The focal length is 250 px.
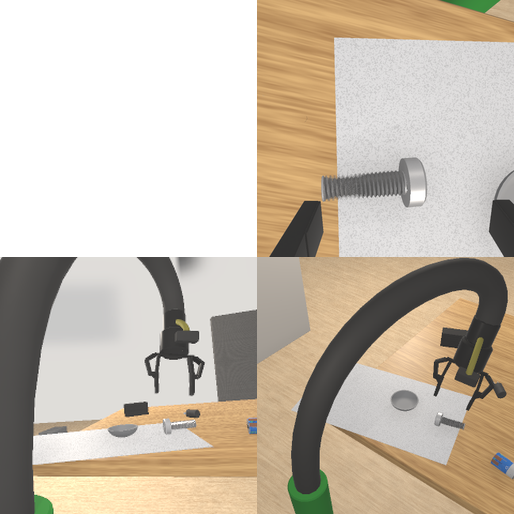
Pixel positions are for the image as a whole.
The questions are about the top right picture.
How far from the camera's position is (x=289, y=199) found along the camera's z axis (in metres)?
0.199

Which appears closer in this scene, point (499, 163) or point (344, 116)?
point (344, 116)

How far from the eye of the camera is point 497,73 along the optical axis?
231 millimetres

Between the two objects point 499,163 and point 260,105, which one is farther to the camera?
point 499,163

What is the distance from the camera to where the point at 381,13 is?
0.697 ft

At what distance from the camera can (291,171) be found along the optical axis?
199mm

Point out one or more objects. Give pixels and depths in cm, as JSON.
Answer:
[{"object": "bolt", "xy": [382, 184], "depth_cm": 18.4}]

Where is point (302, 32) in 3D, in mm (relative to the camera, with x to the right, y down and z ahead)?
(-69, -80, 201)

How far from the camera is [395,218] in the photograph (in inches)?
8.42

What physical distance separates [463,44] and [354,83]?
0.105 meters

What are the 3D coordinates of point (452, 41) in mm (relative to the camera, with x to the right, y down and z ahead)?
(60, -78, 223)

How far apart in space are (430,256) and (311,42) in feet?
0.693

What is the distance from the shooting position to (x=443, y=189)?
0.221m

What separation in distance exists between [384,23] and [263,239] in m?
0.206

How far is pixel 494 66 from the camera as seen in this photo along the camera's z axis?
0.230 metres

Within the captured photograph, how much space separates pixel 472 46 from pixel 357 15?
106 millimetres

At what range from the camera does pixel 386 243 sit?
21.2 cm
